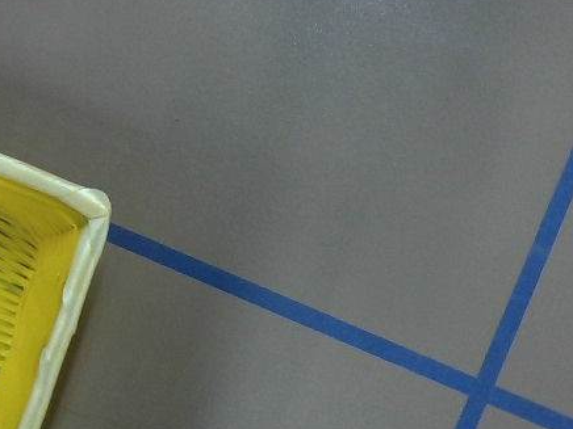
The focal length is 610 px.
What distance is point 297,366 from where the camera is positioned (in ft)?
1.059

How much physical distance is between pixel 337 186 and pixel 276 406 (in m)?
0.119

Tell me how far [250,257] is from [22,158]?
5.17 inches

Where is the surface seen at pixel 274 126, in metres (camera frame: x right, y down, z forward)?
(-0.007, -0.047, 0.322)

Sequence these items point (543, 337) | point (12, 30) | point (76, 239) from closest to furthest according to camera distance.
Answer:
point (76, 239)
point (12, 30)
point (543, 337)

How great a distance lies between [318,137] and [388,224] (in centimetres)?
5.9

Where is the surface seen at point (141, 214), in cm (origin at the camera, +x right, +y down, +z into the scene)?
(-7.6, 0.0, 31.5)

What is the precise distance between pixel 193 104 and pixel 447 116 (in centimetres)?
13.5

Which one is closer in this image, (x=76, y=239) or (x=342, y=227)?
(x=76, y=239)

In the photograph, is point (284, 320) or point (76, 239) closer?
point (76, 239)

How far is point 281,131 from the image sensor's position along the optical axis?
0.322 metres

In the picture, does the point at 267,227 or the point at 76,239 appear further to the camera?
the point at 267,227

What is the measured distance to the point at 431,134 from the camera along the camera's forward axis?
1.079 feet

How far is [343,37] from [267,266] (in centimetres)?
12.9

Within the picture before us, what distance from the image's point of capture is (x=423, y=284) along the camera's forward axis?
0.329 m

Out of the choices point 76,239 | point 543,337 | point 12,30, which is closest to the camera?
point 76,239

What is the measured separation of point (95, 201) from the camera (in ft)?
0.781

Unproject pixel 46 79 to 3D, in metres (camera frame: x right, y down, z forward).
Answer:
(-0.127, -0.072, 0.311)

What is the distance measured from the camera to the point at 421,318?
0.329 metres

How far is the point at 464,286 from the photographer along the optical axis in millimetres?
331

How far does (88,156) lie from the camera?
312mm

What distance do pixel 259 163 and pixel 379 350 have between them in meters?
0.117

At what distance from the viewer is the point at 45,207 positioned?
249 millimetres
